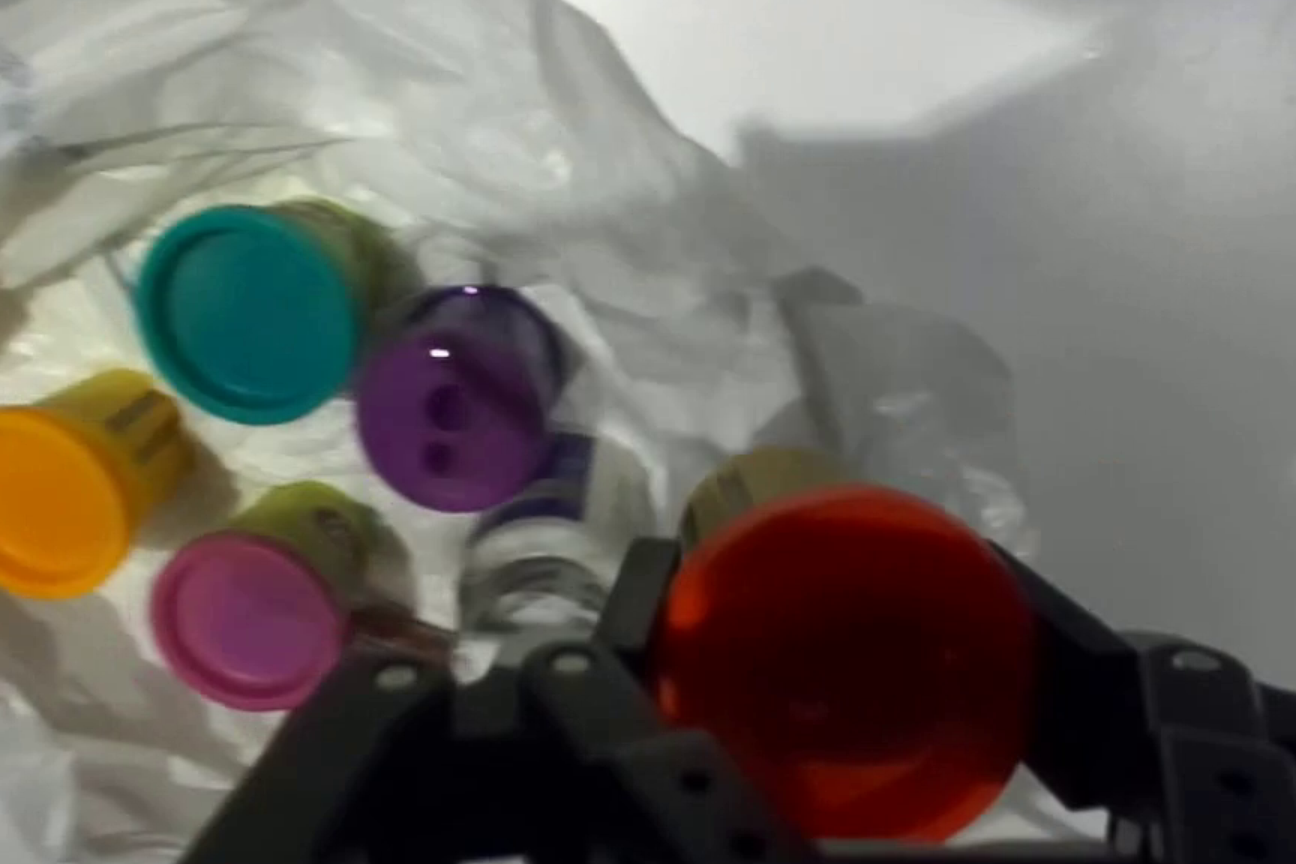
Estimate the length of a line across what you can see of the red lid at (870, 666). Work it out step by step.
Physical size ≈ 5.3 cm
Edge pixels: (716, 534), (1004, 782)
Size in pixels = sqrt((1004 - 716)^2 + (782 - 534)^2) = 380 px
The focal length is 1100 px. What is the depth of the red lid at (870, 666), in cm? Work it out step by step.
Distance from the camera = focal length * physical size / size in pixels = 1100 * 5.3 / 380 = 15.3 cm
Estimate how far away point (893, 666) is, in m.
0.151
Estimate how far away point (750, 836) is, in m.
0.089
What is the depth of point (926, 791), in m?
0.154
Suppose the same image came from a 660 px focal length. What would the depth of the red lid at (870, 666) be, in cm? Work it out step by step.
Distance from the camera = focal length * physical size / size in pixels = 660 * 5.3 / 380 = 9.2 cm
